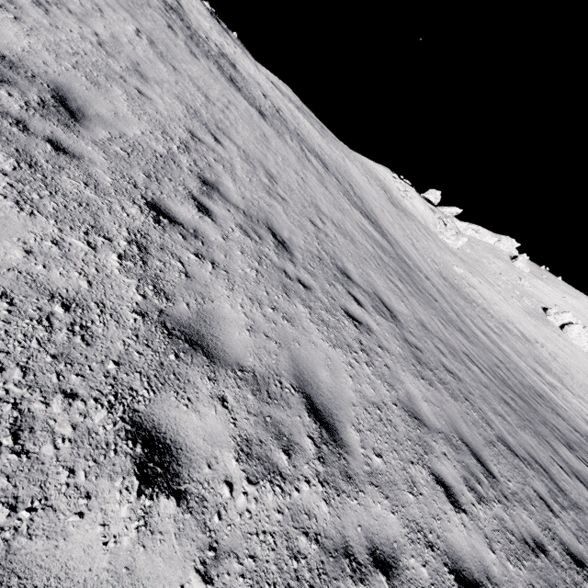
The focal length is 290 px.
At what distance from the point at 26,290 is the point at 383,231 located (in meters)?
19.5

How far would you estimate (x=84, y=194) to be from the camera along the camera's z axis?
3441 millimetres

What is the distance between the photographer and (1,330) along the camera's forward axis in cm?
201

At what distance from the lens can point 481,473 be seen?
5227mm

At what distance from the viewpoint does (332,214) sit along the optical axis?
12148mm

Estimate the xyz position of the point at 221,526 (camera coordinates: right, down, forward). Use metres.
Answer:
(-0.51, 1.64, 2.06)

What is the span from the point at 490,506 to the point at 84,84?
32.4 feet

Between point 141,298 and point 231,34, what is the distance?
159 ft

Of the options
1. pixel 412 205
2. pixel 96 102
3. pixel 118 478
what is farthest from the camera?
pixel 412 205

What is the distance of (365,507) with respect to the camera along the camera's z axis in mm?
3004

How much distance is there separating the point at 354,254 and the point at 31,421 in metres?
9.52

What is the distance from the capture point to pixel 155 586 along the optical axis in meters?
1.66

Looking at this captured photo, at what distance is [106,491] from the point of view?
1.79 metres

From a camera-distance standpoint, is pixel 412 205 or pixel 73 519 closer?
pixel 73 519

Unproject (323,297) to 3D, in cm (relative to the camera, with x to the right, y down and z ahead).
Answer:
(61, 7, 604)

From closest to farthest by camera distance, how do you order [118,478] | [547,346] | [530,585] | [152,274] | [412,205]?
[118,478]
[152,274]
[530,585]
[547,346]
[412,205]

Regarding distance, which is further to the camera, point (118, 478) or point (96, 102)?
point (96, 102)

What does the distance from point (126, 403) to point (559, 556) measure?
24.0 ft

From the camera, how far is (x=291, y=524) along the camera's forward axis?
94.4 inches

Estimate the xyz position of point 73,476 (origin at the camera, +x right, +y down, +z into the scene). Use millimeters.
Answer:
(-1308, 1084, 1748)

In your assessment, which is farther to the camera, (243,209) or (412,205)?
(412,205)

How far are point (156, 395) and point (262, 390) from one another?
3.67ft

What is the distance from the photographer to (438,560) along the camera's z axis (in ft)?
10.3
